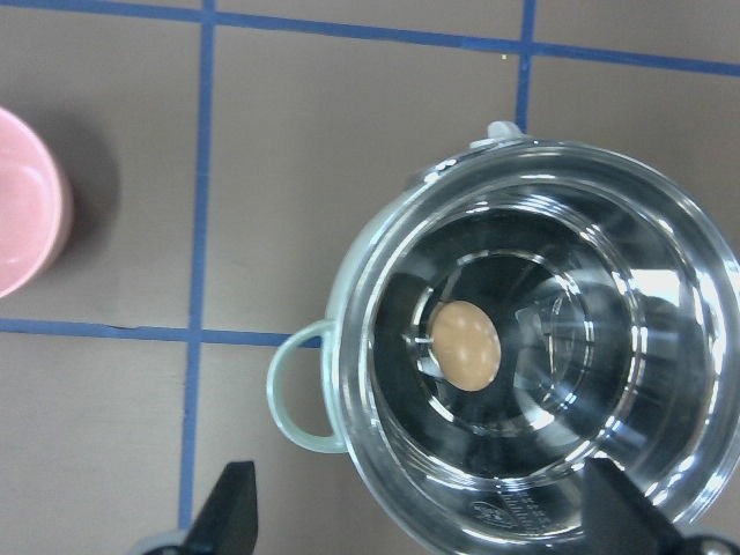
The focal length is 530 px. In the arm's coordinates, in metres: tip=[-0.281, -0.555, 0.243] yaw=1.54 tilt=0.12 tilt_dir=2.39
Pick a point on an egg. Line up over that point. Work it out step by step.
Egg: pixel (465, 345)
Where the gripper would land: (378, 383)
Offset right in the image ≈ 0.059 m
Offset up in the image ≈ 0.013 m
Image right, in the arm's axes = (cos(yaw), sin(yaw)) = (cos(1.54), sin(1.54)) = (0.031, 1.000)
Image up, in the arm's axes = (-sin(yaw), cos(yaw)) = (-1.000, 0.031)
Move = offset right × image right + offset up × image up = 0.059 × (0.031, 1.000) + 0.013 × (-1.000, 0.031) = (-0.011, 0.059) m
Target = tip + move = (-0.281, -0.555) + (-0.011, 0.059) = (-0.292, -0.496) m
Distance to move = √((-0.011)² + 0.059²) = 0.060 m
Lined up before the move (within 0.02 m)? 0.060 ≥ 0.02, so no
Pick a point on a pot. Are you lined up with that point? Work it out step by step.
Pot: pixel (362, 399)
Where the gripper would land: (378, 383)
Offset right in the image ≈ -0.009 m
Offset up in the image ≈ -0.007 m
Image right, in the arm's axes = (cos(yaw), sin(yaw)) = (cos(1.54), sin(1.54)) = (0.031, 1.000)
Image up, in the arm's axes = (-sin(yaw), cos(yaw)) = (-1.000, 0.031)
Move = offset right × image right + offset up × image up = -0.009 × (0.031, 1.000) + (-0.007) × (-1.000, 0.031) = (0.007, -0.009) m
Target = tip + move = (-0.281, -0.555) + (0.007, -0.009) = (-0.274, -0.564) m
Distance to move = √(0.007² + (-0.009)²) = 0.011 m
Lined up (within 0.02 m)? 0.011 < 0.02, so yes
